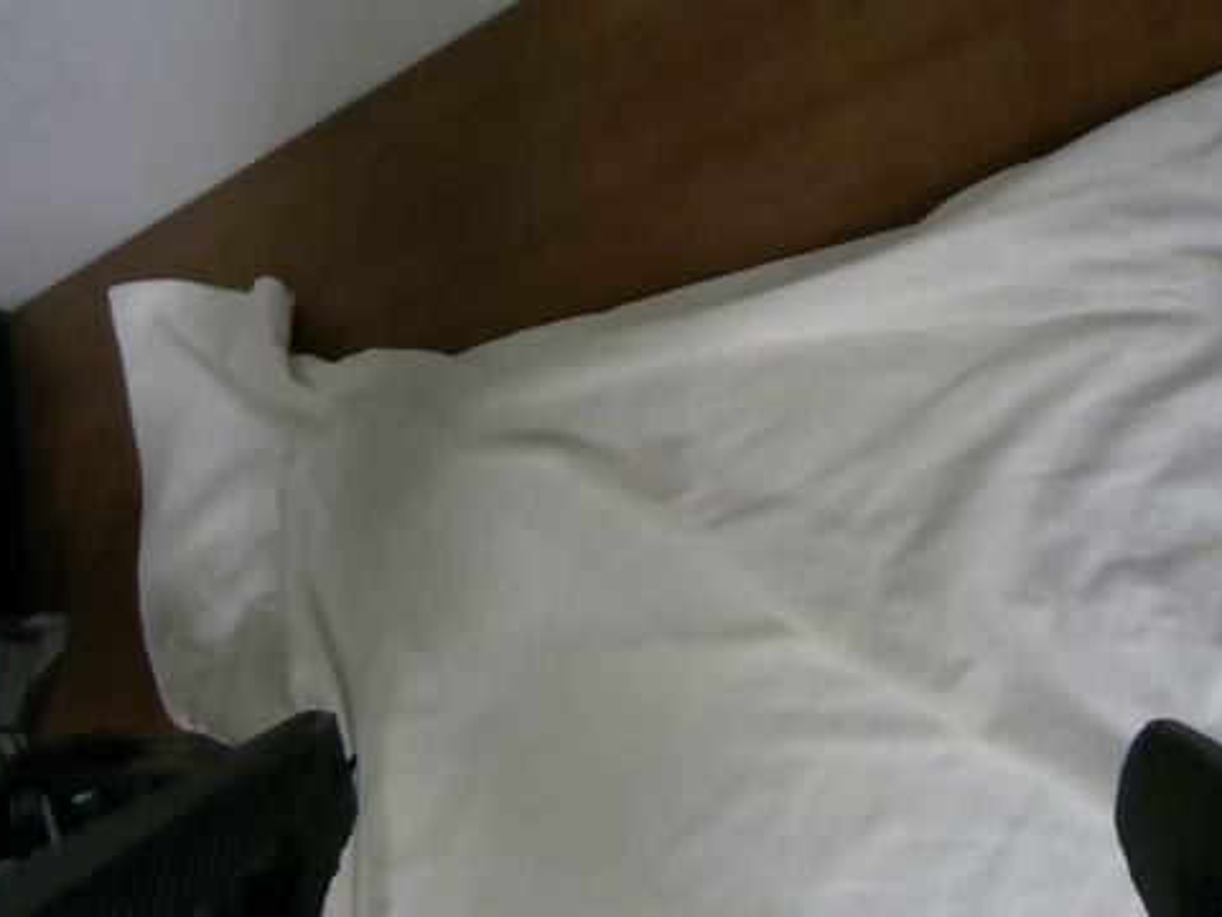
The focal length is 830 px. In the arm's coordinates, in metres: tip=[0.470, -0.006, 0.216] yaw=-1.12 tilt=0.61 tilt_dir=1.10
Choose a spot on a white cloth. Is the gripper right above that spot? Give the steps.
White cloth: at (747, 571)
Where the gripper would land: (977, 577)
Offset right in the image ~ -0.090 m
Offset up in the image ~ -0.002 m
Image right, in the arm's axes = (cos(yaw), sin(yaw)) = (cos(-1.12), sin(-1.12)) = (0.436, -0.900)
Image up, in the arm's axes = (-sin(yaw), cos(yaw)) = (0.900, 0.436)
Move = offset right * image right + offset up * image up = -0.090 * (0.436, -0.900) + (-0.002) * (0.900, 0.436) = (-0.041, 0.080) m
Target = tip + move = (0.470, -0.006) + (-0.041, 0.080) = (0.429, 0.074) m
Distance to move = sqrt((-0.041)**2 + 0.080**2) = 0.090 m
Lined up (within 0.02 m)? 0.090 >= 0.02, so no
